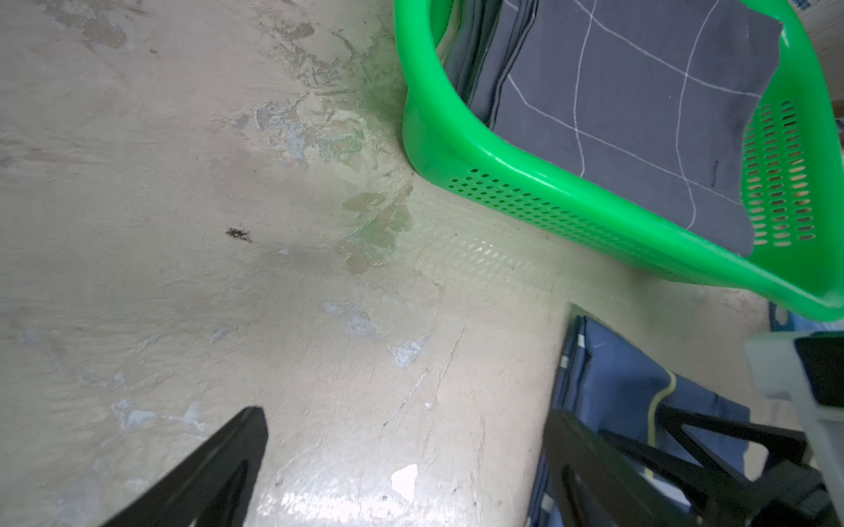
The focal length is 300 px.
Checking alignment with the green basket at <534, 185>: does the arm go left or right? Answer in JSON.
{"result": "right"}
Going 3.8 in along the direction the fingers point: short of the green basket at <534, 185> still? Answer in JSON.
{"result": false}
